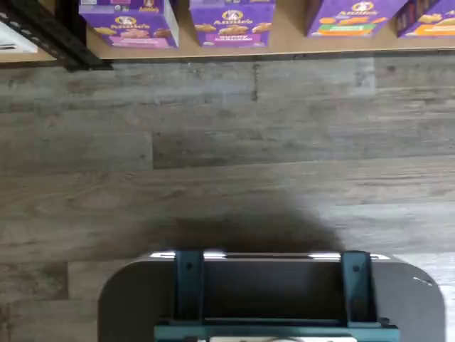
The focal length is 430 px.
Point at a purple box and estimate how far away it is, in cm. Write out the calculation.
Pixel: (225, 23)
Endpoints: (194, 23), (271, 23)
Span in the image = 271 - 194 = 77 px
Physical span ≈ 13.6 cm
Distance from the camera = focal length × physical span / span in the image = 430 × 13.6 / 77 = 75.9 cm
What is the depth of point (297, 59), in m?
0.96
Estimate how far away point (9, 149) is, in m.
0.97
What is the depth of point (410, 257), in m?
0.94
